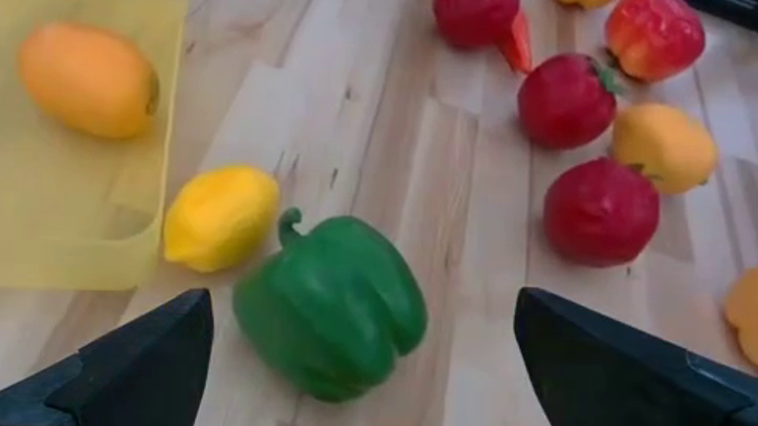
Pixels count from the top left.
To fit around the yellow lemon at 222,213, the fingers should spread 1.9 inches.
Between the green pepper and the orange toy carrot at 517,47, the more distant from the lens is the orange toy carrot.
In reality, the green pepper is 2.8 inches wide.
